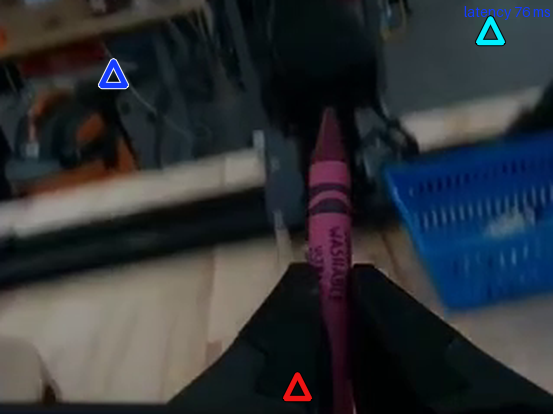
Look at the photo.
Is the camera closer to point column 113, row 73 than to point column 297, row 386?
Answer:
no
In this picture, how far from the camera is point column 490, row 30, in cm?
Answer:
approximately 329.5 cm
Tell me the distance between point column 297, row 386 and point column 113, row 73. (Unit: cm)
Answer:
approximately 338.1 cm
